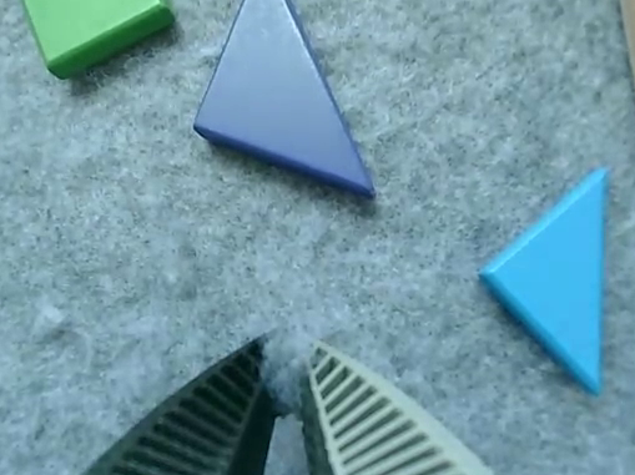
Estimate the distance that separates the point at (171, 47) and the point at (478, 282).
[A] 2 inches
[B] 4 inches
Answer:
[B] 4 inches
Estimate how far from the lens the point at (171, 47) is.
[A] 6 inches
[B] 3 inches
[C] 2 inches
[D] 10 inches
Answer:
[A] 6 inches
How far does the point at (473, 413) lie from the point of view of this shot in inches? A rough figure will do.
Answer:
5 inches
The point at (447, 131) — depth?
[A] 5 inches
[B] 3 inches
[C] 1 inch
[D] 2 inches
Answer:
[A] 5 inches
